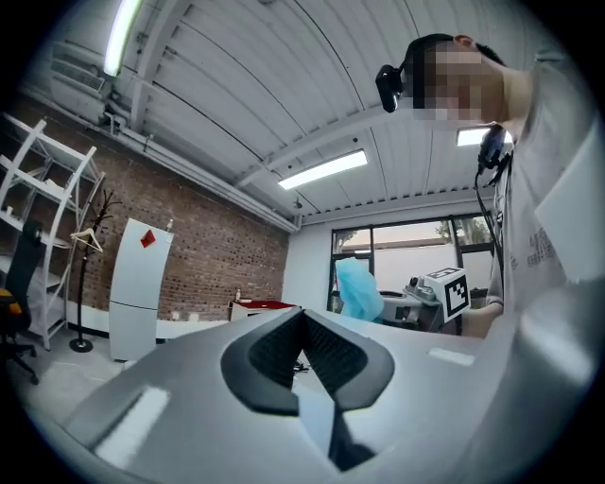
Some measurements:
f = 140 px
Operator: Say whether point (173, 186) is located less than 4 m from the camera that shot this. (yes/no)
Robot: Yes.
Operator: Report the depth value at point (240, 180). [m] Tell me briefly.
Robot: Somewhere near 2.30 m.
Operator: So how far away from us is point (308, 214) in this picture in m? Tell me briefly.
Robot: Estimated at 3.62 m.
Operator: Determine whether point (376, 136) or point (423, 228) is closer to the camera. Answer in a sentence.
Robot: Point (376, 136) is closer to the camera.
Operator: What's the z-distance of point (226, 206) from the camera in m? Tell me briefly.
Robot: Estimated at 2.49 m.
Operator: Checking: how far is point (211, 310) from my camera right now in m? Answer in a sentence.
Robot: The depth is 2.04 m.
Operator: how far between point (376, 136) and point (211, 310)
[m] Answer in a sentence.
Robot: I get 3.56 m.
